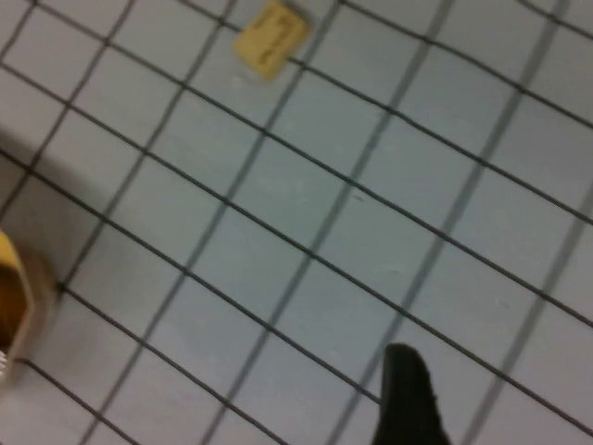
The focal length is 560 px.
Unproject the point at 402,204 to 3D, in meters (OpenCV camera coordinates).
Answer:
(0.062, -0.013, 0.301)

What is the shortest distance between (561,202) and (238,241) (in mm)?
173

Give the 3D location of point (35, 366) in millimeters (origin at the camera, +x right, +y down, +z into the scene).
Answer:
(-146, 80, 325)

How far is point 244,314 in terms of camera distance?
0.309 metres

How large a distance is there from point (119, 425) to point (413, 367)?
0.254 meters

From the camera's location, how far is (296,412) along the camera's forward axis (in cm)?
30.2

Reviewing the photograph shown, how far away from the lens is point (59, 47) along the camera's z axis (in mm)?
333

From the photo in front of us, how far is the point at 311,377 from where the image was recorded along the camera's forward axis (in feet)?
0.995

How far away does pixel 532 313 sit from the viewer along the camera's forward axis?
28.5cm

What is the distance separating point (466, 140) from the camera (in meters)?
0.299

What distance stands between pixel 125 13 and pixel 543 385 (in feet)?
1.011

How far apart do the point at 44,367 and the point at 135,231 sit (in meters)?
0.094

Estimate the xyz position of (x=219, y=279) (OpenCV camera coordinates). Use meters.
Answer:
(-0.039, 0.028, 0.312)

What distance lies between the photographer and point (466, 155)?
30.2 centimetres

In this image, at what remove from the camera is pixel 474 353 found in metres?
0.290

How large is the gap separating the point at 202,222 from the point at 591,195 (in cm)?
20.6

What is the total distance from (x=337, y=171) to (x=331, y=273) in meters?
0.056

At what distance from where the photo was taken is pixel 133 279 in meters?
0.317
